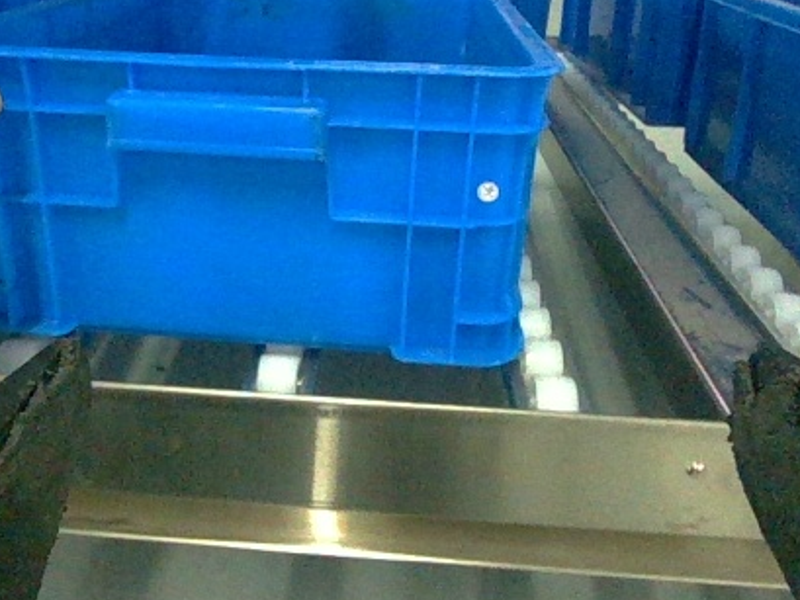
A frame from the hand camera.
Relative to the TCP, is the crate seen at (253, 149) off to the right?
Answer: No.
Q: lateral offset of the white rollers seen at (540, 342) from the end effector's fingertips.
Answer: Right: 10.6 centimeters.
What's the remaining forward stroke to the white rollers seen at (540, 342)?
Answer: 27.1 centimeters.
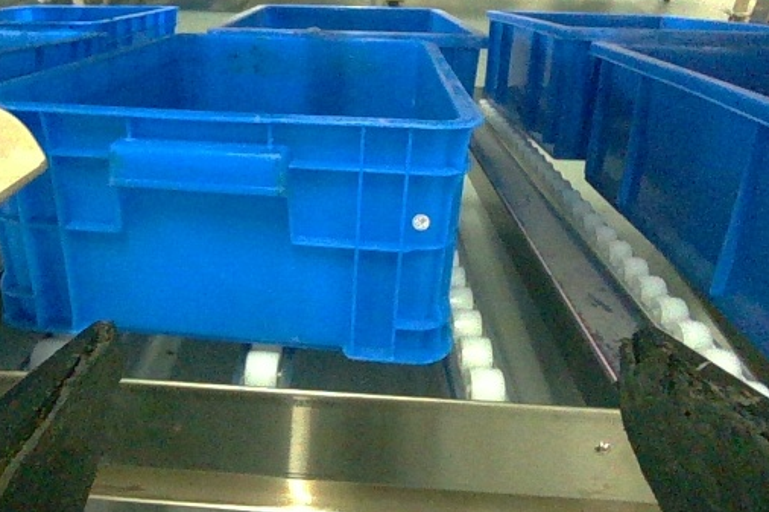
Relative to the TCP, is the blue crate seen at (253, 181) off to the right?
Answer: No.
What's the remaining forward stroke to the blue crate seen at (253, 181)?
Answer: 22.9 centimeters.
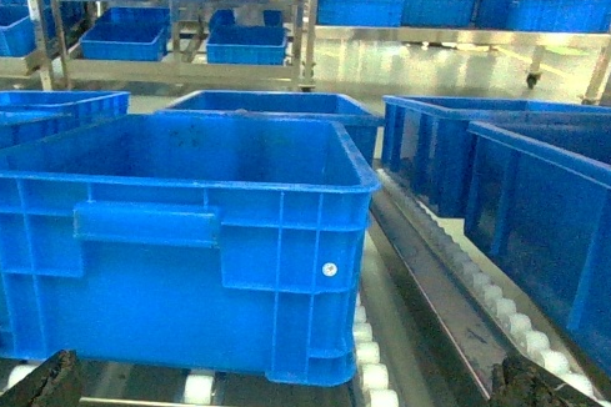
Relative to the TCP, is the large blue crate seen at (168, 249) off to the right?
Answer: No.
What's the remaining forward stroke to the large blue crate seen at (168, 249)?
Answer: 24.4 centimeters.
